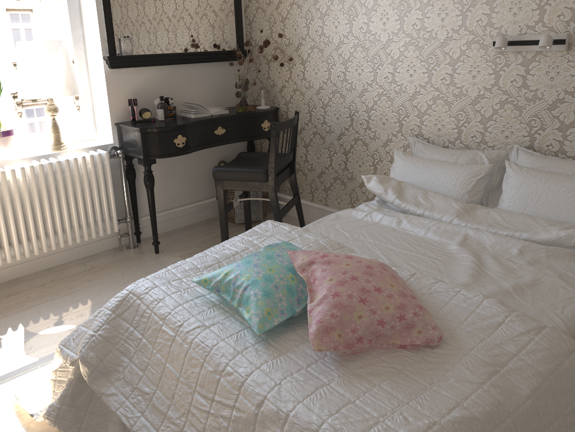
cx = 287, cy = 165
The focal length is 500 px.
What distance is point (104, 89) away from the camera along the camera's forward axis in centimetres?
314

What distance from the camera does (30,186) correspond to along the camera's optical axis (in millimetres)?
2822

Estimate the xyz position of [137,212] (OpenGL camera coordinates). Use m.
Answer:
(-1.00, -0.31, -3.33)

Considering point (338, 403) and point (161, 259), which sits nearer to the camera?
point (338, 403)

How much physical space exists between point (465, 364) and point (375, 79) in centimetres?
203

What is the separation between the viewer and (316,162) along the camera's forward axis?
3459mm

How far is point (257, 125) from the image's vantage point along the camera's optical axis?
136 inches

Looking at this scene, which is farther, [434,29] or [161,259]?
[161,259]

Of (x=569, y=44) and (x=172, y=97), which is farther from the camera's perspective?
(x=172, y=97)

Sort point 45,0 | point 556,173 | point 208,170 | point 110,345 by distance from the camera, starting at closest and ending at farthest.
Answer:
point 110,345 → point 556,173 → point 45,0 → point 208,170

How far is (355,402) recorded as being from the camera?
3.57 ft

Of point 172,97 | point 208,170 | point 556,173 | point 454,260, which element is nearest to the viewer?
point 454,260

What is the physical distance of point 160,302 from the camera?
157 cm

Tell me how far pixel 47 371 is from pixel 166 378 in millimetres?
932

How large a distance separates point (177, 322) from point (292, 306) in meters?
0.35

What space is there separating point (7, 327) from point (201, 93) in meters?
1.92

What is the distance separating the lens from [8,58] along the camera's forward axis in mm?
2949

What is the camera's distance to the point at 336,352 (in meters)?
1.24

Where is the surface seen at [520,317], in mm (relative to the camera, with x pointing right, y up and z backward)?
(622, -403, -1320)

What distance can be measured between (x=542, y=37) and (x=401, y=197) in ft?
3.02

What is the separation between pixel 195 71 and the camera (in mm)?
3526

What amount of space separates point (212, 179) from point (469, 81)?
6.62 feet

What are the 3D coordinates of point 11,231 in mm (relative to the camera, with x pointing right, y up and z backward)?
(-1517, -359, -2723)
